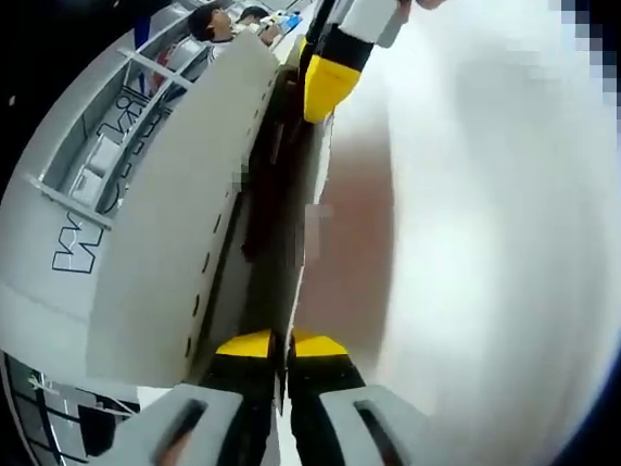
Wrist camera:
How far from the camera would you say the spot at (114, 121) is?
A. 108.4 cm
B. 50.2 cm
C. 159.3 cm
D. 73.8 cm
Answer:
C. 159.3 cm
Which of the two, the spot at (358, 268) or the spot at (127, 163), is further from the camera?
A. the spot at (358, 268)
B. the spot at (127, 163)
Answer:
B. the spot at (127, 163)
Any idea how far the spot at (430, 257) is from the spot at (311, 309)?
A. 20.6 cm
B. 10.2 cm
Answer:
B. 10.2 cm
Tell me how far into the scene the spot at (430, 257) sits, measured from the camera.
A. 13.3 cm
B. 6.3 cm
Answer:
A. 13.3 cm
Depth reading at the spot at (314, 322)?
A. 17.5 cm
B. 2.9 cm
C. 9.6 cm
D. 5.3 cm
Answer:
A. 17.5 cm
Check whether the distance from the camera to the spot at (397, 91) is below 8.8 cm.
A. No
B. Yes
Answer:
A. No
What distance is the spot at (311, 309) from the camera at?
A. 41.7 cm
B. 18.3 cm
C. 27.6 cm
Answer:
B. 18.3 cm
